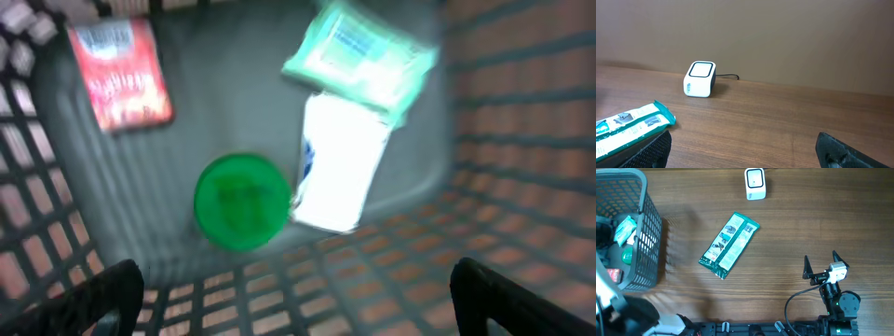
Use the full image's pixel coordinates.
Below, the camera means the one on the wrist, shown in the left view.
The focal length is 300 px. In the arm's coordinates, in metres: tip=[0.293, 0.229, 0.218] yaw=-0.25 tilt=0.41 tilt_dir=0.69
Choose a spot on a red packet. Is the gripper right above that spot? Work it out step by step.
Red packet: pixel (121, 74)
Where the gripper would land: (245, 177)
Error right in the picture ≈ -0.094 m
Error up in the picture ≈ 0.084 m
Picture right, in the arm's axes = (cos(yaw), sin(yaw)) = (cos(-0.25), sin(-0.25)) = (0.969, -0.247)
Picture up, in the arm's axes = (-sin(yaw), cos(yaw)) = (0.247, 0.969)
Move = error right * picture right + error up * picture up = -0.094 * (0.969, -0.247) + 0.084 * (0.247, 0.969) = (-0.070, 0.105) m
New position = tip + move = (0.293, 0.229) + (-0.070, 0.105) = (0.223, 0.334) m
Length of the move = sqrt((-0.070)^2 + 0.105^2) = 0.126 m
Lined up (within 0.02 m)? 0.126 >= 0.02, so no
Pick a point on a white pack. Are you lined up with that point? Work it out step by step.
White pack: pixel (340, 168)
Where the gripper would land: (245, 177)
Error right in the picture ≈ 0.090 m
Error up in the picture ≈ 0.008 m
Picture right, in the arm's axes = (cos(yaw), sin(yaw)) = (cos(-0.25), sin(-0.25)) = (0.969, -0.247)
Picture up, in the arm's axes = (-sin(yaw), cos(yaw)) = (0.247, 0.969)
Move = error right * picture right + error up * picture up = 0.090 * (0.969, -0.247) + 0.008 * (0.247, 0.969) = (0.089, -0.014) m
New position = tip + move = (0.293, 0.229) + (0.089, -0.014) = (0.382, 0.215) m
Length of the move = sqrt(0.089^2 + (-0.014)^2) = 0.090 m
Lined up (within 0.02 m)? 0.090 >= 0.02, so no
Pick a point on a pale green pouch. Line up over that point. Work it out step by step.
Pale green pouch: pixel (358, 51)
Where the gripper would land: (245, 177)
Error right in the picture ≈ 0.103 m
Error up in the picture ≈ 0.117 m
Picture right, in the arm's axes = (cos(yaw), sin(yaw)) = (cos(-0.25), sin(-0.25)) = (0.969, -0.247)
Picture up, in the arm's axes = (-sin(yaw), cos(yaw)) = (0.247, 0.969)
Move = error right * picture right + error up * picture up = 0.103 * (0.969, -0.247) + 0.117 * (0.247, 0.969) = (0.129, 0.088) m
New position = tip + move = (0.293, 0.229) + (0.129, 0.088) = (0.422, 0.317) m
Length of the move = sqrt(0.129^2 + 0.088^2) = 0.156 m
Lined up to begin with (within 0.02 m)? 0.156 >= 0.02, so no
